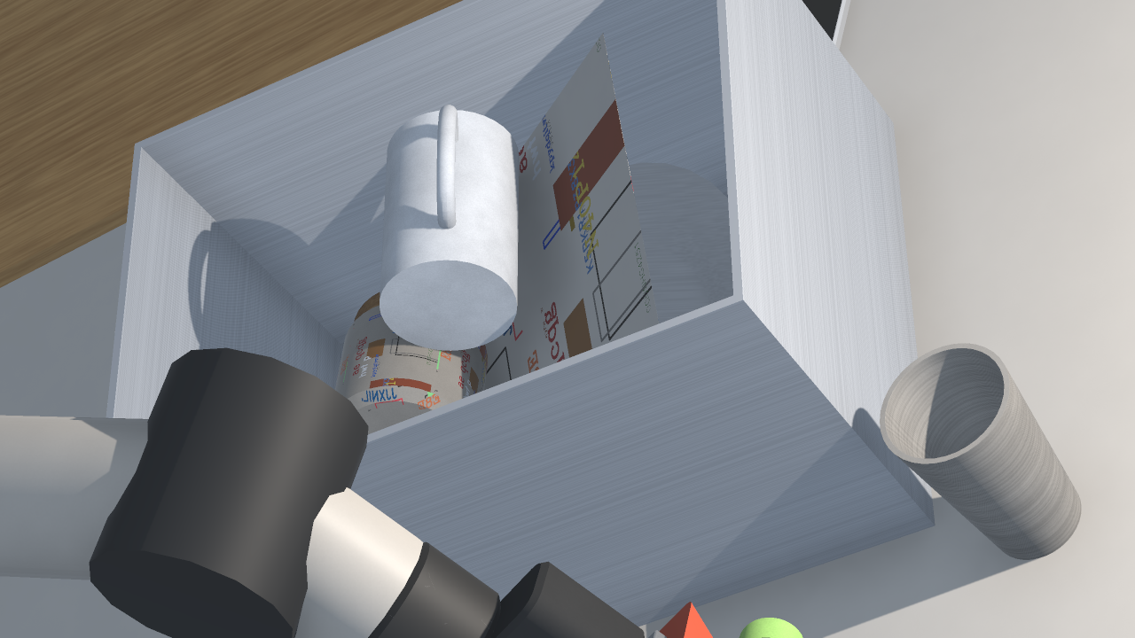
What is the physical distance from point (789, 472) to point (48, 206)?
6.648 ft

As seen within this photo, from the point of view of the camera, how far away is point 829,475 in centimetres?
170.6

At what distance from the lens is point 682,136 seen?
193.4 centimetres

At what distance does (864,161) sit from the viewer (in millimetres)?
1855

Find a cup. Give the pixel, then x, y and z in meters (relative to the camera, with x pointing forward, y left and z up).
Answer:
(995, 467), at (1.622, -0.215, -0.075)

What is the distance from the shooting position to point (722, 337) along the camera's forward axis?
5.306ft

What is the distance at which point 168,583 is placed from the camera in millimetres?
1231

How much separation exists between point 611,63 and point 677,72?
0.039 meters

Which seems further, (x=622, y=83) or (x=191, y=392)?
(x=622, y=83)

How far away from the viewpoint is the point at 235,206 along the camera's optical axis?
197.7 centimetres

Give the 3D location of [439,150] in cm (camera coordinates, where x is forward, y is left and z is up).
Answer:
(175.8, 7.0, 9.2)

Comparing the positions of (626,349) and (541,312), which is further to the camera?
(541,312)

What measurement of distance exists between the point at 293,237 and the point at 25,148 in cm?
175.0

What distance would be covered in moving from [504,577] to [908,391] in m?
0.261

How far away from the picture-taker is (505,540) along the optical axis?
68.79 inches

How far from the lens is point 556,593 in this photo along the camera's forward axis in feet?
4.119

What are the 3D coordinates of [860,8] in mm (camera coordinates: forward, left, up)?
(2007, -183, 194)

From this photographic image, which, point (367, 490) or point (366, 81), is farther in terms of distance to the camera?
point (366, 81)
